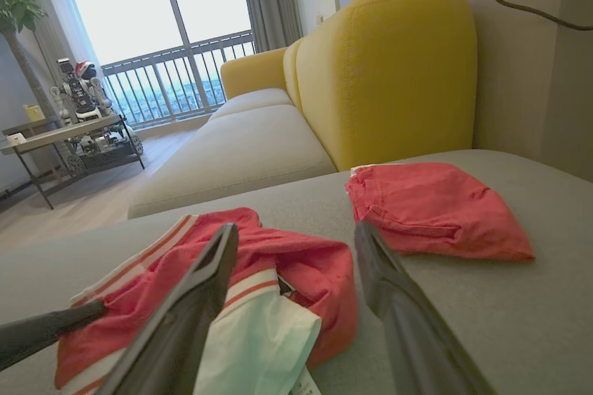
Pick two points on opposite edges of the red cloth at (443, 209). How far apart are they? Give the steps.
True size ≈ 15.1 cm
Opposite edges: (351, 201), (512, 215)
Size in pixels = √((512 - 351)² + (215 - 201)²) = 162 px
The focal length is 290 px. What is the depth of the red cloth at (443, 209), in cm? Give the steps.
Depth = focal length · true size / size in pixels = 290 · 15.1 / 162 = 27.0 cm
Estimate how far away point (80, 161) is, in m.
2.652
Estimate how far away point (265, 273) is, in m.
0.218
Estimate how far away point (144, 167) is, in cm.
245.7
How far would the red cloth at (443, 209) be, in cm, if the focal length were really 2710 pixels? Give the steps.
Depth = focal length · true size / size in pixels = 2710 · 15.1 / 162 = 252.6 cm
